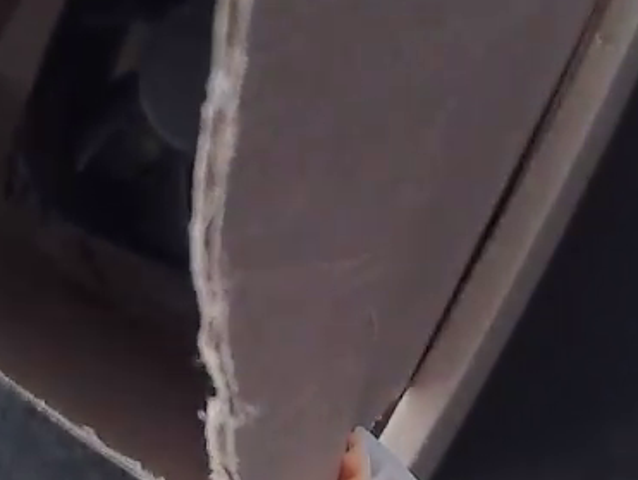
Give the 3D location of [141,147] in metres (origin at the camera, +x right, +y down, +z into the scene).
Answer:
(-0.043, -0.023, 0.225)

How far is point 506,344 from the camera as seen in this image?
0.215 meters

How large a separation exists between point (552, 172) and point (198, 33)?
0.353ft

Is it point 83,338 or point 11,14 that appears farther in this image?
point 11,14

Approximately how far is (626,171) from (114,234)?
12.5 cm

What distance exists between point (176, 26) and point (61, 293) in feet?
0.226

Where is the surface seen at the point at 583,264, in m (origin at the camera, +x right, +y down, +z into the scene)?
(0.061, 0.005, 0.213)

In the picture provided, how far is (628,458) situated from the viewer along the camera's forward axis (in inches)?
8.10

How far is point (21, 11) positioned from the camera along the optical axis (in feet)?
0.818

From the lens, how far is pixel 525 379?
21.4cm

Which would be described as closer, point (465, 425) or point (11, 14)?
point (465, 425)

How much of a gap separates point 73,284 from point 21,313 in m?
0.047

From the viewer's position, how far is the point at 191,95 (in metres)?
0.213

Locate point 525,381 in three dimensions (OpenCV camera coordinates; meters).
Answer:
(0.048, 0.032, 0.214)

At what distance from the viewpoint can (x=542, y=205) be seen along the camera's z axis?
135mm

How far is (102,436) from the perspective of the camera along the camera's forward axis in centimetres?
14.3

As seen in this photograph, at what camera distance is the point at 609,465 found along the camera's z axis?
207 millimetres

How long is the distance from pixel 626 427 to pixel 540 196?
9.5 cm

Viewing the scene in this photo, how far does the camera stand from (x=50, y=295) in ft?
0.696
